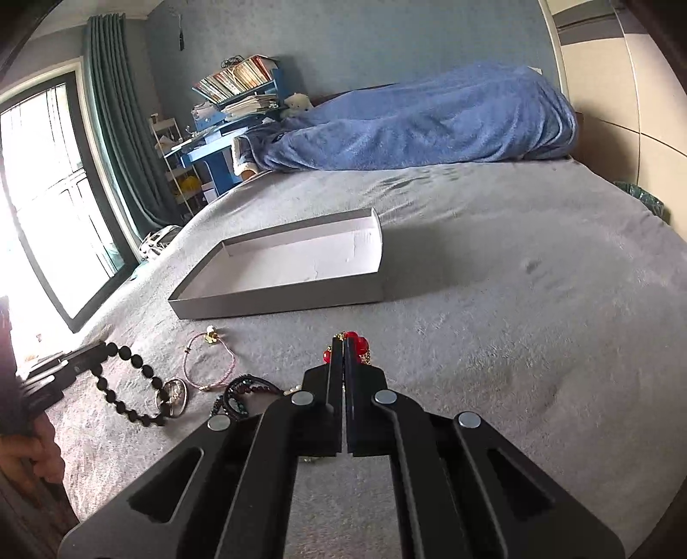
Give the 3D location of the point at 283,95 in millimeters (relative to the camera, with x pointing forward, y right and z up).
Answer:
(1377, -371, 1212)

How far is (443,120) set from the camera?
0.763 meters

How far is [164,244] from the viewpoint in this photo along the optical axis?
4.636ft

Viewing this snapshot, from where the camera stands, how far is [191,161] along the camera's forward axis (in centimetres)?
148.7

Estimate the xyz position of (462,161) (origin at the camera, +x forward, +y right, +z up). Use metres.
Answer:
(0.741, 0.403, 0.396)

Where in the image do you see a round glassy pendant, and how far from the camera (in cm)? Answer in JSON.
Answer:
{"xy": [173, 394], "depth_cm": 22.0}

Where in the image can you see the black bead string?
(128, 387)

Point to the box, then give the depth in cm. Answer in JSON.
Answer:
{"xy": [278, 301], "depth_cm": 28.6}

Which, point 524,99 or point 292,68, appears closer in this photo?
point 524,99

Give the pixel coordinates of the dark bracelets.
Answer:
(240,394)

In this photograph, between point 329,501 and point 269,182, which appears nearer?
point 329,501

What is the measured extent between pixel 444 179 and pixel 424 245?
1.108ft

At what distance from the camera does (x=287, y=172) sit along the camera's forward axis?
102.3 centimetres

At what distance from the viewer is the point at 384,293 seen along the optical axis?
28.7cm

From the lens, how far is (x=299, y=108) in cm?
141.2

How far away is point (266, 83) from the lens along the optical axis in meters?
1.293

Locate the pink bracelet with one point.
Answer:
(210,366)

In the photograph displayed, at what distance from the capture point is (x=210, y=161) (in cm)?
167.6

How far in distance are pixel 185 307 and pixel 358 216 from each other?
0.963 feet

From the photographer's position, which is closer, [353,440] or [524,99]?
[353,440]

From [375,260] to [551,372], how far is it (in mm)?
247

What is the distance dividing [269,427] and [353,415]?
0.99 inches
